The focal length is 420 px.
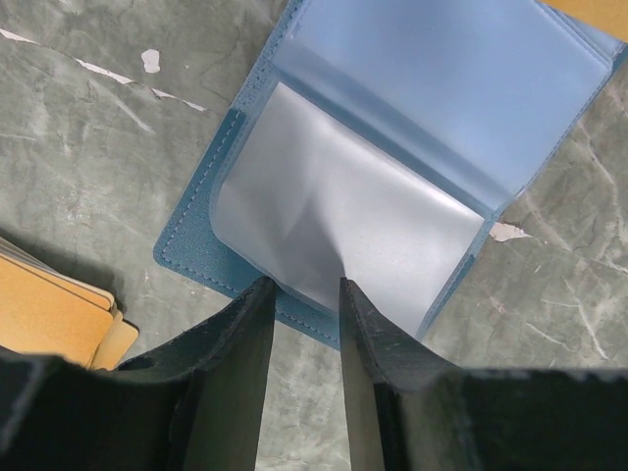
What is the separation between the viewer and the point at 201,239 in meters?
0.148

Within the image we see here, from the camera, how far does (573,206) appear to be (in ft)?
0.538

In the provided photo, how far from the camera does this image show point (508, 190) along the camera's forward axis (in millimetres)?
150

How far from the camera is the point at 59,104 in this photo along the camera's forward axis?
0.140 metres

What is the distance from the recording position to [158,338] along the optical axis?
17.7 centimetres

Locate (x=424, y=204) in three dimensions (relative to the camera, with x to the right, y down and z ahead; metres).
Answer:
(0.038, -0.011, 0.145)

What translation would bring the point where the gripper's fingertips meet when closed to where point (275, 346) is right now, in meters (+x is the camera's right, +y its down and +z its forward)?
(-0.014, 0.029, 0.033)

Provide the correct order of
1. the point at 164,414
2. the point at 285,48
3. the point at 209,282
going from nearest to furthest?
the point at 164,414, the point at 285,48, the point at 209,282

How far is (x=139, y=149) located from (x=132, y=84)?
2.1 cm

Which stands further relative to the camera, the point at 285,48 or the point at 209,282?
the point at 209,282

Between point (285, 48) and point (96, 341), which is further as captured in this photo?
point (96, 341)

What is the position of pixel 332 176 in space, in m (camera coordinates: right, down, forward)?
(0.006, -0.019, 0.138)

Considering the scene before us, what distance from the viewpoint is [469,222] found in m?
0.150

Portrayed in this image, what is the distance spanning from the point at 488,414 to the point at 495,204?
13.4cm

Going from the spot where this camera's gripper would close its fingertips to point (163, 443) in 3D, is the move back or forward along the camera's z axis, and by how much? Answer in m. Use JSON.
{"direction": "back", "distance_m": 0.094}

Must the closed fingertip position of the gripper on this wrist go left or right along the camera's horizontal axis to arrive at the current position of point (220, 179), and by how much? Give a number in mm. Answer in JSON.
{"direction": "left", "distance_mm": 28}

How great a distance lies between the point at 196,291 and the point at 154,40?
9.1 centimetres

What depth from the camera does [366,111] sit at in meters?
0.135

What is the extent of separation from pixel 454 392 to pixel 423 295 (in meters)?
0.126

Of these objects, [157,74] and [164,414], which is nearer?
[164,414]

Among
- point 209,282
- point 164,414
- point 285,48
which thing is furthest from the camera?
point 209,282

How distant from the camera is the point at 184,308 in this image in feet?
0.565

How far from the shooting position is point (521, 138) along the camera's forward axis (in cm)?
14.3

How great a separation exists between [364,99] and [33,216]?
0.124m

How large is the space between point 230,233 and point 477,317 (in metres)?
0.113

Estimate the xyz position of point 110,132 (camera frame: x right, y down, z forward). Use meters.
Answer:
(-0.069, -0.035, 0.144)

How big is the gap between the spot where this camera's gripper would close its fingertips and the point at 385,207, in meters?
0.039
